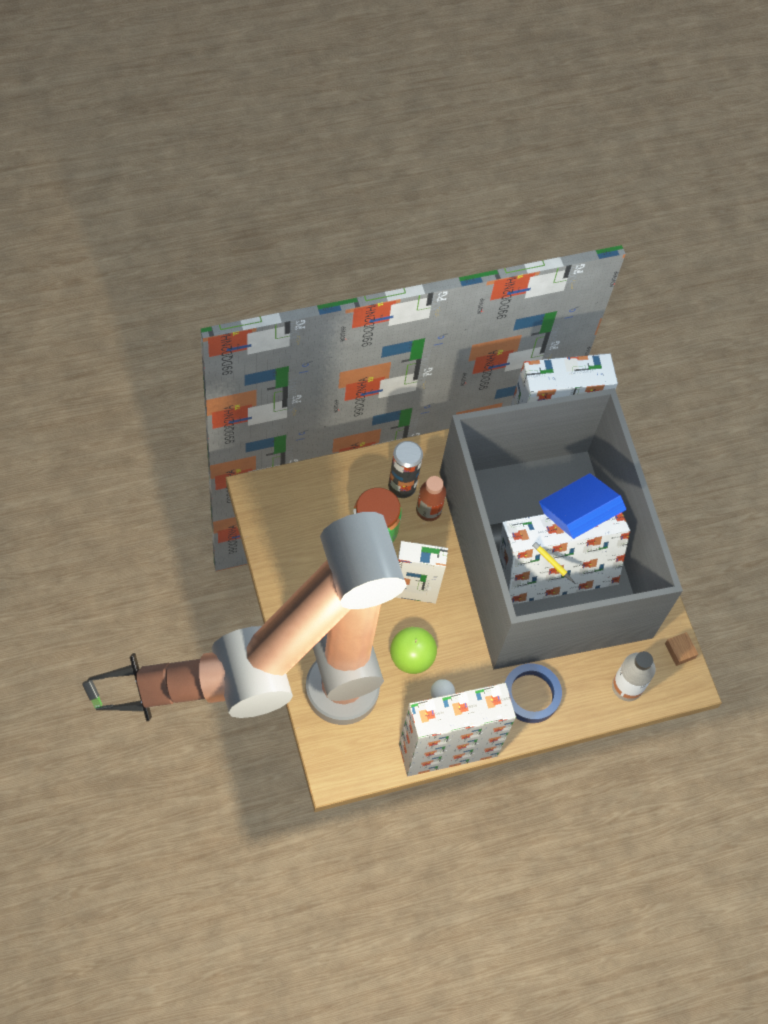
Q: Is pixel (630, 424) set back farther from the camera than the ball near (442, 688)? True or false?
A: True.
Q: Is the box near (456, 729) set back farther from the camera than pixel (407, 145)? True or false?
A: False.
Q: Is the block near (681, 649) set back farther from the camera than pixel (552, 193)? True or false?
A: False.
